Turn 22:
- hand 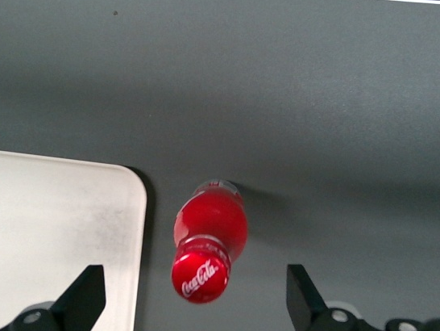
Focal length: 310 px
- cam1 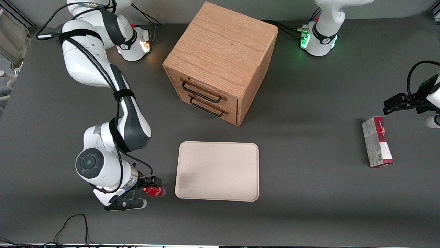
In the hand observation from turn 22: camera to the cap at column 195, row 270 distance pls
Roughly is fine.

~0.14m

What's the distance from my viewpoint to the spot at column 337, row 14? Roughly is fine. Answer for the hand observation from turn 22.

~0.31m

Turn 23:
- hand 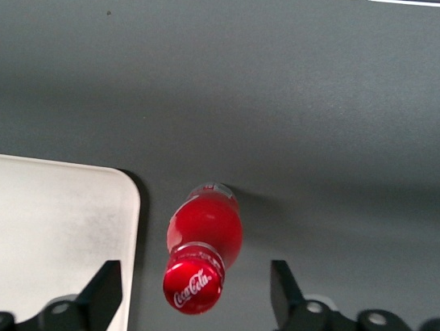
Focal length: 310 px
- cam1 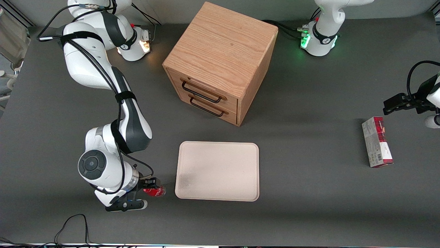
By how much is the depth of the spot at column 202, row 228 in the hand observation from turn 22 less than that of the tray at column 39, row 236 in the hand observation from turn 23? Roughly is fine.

0.14m

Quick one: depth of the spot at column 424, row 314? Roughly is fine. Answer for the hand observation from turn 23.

~0.32m

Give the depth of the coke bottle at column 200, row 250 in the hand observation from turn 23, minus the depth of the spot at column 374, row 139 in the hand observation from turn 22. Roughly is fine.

-0.17m

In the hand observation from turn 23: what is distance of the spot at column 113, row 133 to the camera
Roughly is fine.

~0.31m

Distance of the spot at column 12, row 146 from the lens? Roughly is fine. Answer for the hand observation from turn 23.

~0.31m

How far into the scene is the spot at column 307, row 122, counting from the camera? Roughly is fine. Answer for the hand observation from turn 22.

~0.31m

